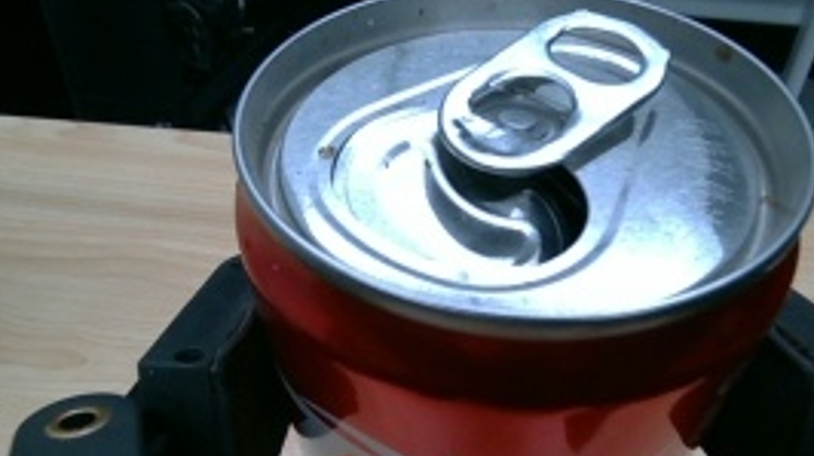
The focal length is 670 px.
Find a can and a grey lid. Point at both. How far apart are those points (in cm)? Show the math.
Can: pixel (527, 166), depth ≈ 7.5 cm
Grey lid: pixel (488, 221), depth ≈ 7.3 cm
Gap across the image ≈ 0.8 cm
Depth gap = 7.5 − 7.3 = 0.2 cm
Distance = √(gap across the image² + depth gap²) = √(0.8² + 0.2²) = 0.8 cm
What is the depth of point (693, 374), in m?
0.066
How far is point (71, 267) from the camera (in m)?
0.308
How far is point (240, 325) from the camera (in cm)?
8.0
